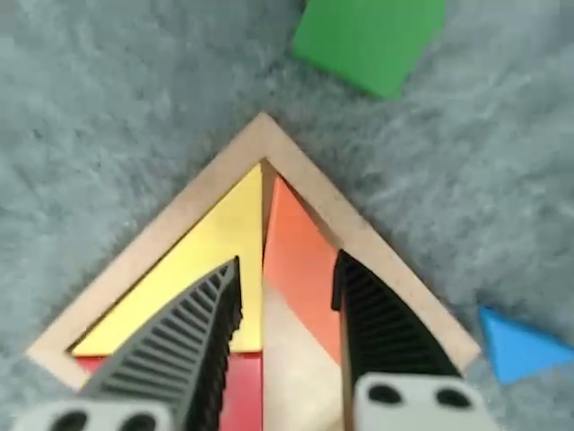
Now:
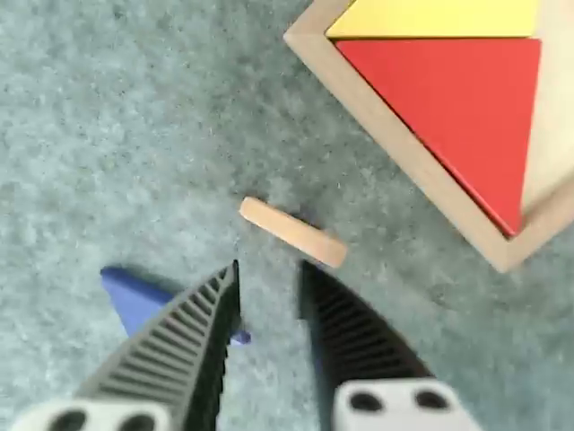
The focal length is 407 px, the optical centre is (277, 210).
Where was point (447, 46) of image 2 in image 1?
hidden
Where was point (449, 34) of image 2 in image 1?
hidden
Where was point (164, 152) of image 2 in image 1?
out of view
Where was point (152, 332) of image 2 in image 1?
on the gripper
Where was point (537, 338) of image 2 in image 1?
out of view
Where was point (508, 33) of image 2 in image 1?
hidden
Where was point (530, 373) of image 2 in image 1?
out of view
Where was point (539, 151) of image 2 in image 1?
[279, 399]
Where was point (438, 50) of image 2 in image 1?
hidden
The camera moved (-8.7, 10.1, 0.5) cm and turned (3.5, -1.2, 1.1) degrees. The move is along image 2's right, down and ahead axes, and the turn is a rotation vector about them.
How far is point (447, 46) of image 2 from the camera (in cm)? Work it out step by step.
Match in image 1: hidden, so can't triangulate
Estimated depth: about 13.1 cm
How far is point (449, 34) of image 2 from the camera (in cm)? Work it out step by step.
Match in image 1: hidden, so can't triangulate
Estimated depth: about 13.1 cm
